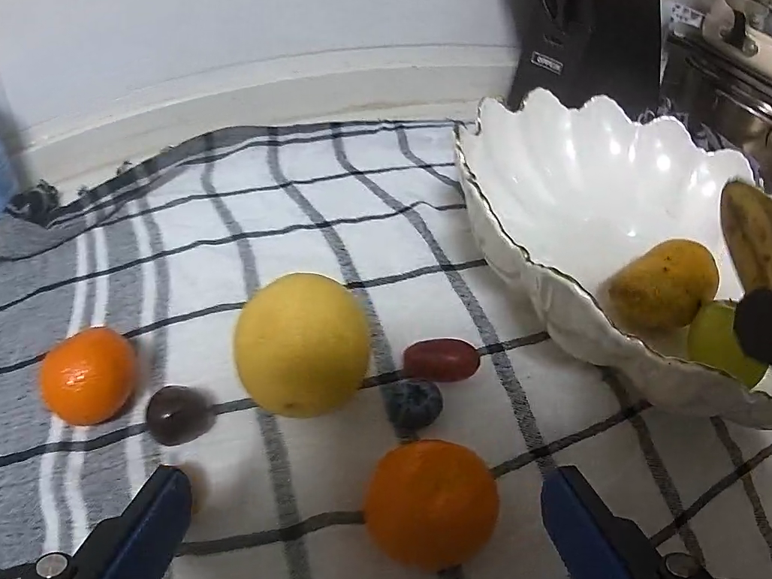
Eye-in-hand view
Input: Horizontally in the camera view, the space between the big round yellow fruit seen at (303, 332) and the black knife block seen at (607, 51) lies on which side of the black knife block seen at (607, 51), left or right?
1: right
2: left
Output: 2
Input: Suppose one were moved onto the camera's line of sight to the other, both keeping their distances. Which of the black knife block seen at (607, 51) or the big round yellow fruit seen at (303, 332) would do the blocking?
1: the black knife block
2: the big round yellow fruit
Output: 2
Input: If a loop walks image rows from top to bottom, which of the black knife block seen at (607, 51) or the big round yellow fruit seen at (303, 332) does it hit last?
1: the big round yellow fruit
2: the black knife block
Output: 1
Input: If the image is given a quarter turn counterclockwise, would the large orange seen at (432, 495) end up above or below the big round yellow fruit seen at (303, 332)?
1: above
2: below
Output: 1
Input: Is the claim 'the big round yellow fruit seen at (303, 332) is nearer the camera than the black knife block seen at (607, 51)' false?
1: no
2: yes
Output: 1
